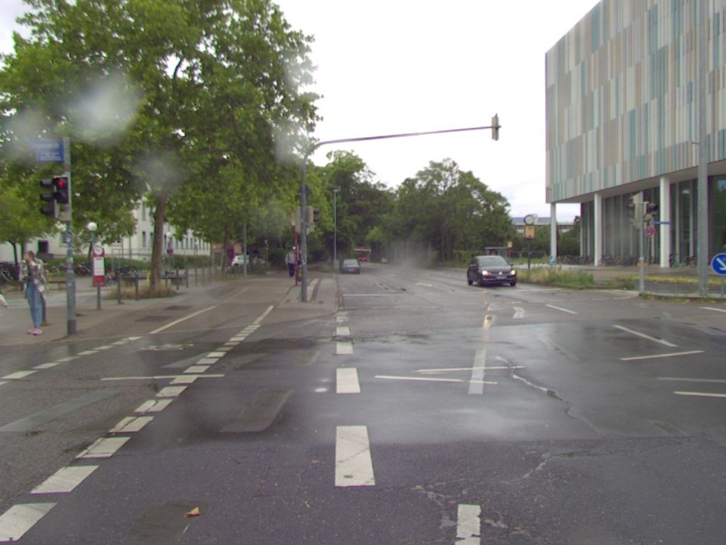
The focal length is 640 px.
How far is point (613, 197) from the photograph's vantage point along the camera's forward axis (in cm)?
7646

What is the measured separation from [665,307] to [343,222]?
5817 centimetres

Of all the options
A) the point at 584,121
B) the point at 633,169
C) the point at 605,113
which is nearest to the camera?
the point at 633,169

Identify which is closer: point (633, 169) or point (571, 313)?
point (571, 313)

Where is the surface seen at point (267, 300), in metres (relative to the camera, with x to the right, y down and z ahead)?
(-3.22, 0.92, 21.59)

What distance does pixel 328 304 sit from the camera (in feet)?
69.7

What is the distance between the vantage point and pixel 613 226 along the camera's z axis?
7653 centimetres

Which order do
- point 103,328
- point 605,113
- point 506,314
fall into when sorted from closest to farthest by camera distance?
point 103,328 → point 506,314 → point 605,113

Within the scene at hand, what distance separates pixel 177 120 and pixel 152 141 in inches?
118

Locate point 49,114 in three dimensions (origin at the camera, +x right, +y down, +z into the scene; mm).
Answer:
(-9211, -4505, 18774)

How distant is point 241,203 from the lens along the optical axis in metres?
32.9

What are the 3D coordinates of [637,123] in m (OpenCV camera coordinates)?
(25.79, -13.64, 59.97)

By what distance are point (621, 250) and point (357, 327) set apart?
68303 millimetres

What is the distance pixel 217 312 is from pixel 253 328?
12.9 feet

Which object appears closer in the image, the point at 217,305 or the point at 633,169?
the point at 217,305

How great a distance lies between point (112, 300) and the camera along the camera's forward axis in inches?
829

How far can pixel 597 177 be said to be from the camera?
69234 millimetres

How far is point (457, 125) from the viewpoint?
2218 centimetres

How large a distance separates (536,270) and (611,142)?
40.1 meters

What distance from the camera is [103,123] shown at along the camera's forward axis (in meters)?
16.9

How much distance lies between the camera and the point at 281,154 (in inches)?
974

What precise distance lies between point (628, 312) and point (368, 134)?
36.9 ft

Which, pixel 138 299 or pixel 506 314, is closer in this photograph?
pixel 506 314
